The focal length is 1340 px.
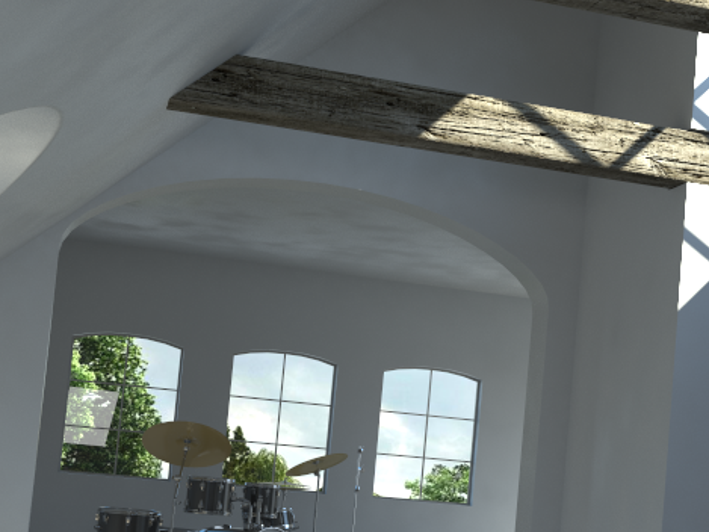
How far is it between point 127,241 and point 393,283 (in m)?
2.44

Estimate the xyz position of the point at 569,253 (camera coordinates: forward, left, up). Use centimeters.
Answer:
(733, -118, 7)

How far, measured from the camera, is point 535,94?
24.3 feet

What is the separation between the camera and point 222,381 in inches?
472

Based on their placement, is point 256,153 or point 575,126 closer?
point 575,126

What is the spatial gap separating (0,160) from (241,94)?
1115 mm

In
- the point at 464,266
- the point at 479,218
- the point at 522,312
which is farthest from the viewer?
the point at 522,312

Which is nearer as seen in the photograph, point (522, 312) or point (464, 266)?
point (464, 266)

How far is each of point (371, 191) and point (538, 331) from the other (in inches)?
47.9

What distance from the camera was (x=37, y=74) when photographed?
4.02 metres

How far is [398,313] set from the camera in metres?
12.4

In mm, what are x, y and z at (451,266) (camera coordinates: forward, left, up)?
(11345, -819, -7)

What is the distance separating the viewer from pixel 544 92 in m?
7.42

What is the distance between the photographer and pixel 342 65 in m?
7.20

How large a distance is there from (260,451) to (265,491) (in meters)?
2.13

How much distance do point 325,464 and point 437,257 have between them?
1930 mm

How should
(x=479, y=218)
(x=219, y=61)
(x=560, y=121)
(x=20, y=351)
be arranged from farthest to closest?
(x=479, y=218) → (x=20, y=351) → (x=560, y=121) → (x=219, y=61)

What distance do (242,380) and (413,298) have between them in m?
1.75

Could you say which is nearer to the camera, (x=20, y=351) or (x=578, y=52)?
(x=20, y=351)

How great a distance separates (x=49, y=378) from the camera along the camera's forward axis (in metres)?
11.7

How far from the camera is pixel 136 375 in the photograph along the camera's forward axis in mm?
11950

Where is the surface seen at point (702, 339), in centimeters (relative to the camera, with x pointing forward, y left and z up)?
(605, -159, -33)

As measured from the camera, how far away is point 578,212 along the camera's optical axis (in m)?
7.37
